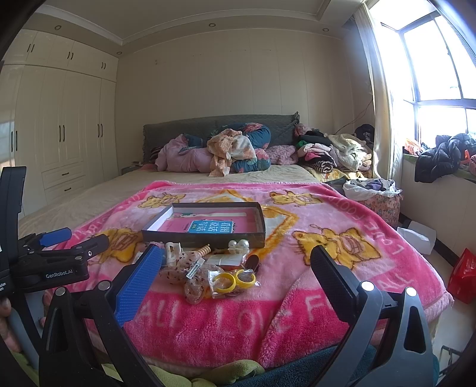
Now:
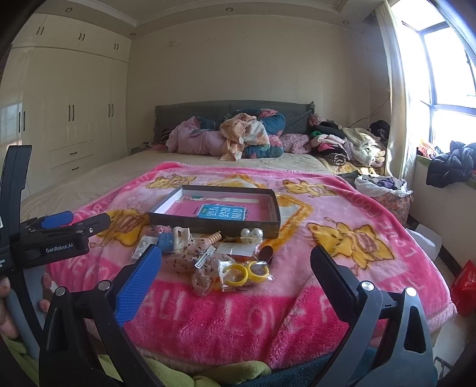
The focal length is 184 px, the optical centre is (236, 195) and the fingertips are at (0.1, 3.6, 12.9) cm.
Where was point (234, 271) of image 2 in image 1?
[223, 280]
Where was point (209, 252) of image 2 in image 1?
[199, 264]
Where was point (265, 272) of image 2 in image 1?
[252, 279]
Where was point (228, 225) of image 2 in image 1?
[217, 238]
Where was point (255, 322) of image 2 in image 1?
[245, 324]
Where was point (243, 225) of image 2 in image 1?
[231, 237]
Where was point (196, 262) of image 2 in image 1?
[187, 273]
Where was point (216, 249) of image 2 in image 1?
[206, 261]
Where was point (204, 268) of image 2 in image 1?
[195, 278]
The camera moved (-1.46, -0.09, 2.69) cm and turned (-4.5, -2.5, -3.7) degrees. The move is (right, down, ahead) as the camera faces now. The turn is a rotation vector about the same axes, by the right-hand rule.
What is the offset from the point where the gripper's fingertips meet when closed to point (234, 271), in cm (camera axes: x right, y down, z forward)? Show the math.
Same point in image 1: (223, 280)
Lens distortion: small
With the camera's turn undone = (223, 280) rotated by (4.5, 2.5, 3.7) degrees = (227, 262)
Shift in y = 262 − 271 = -9 px, too small to triangulate
Estimated depth ≈ 26.4 cm
Right of the camera ≈ -0.2 cm
Down from the camera ≈ 11.7 cm
From the fingertips = (right, down, depth) − fingertips = (-0.2, 11.7, 26.4) − (0.1, 3.6, 12.9) = (-0.3, 8.1, 13.5) cm
Would the fingertips close on that exact spot? no
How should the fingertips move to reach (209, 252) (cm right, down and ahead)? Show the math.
Same point in image 1: (199, 264)
Lens distortion: small
With the camera's turn undone = (199, 264) rotated by (4.5, 2.5, 3.7) degrees = (204, 245)
Shift in y = 245 − 252 = -7 px, too small to triangulate
Estimated depth ≈ 28.7 cm
Right of the camera ≈ -4.3 cm
Down from the camera ≈ 9.4 cm
From the fingertips = (right, down, depth) − fingertips = (-4.3, 9.4, 28.7) − (0.1, 3.6, 12.9) = (-4.4, 5.8, 15.8) cm
Would the fingertips close on that exact spot? no
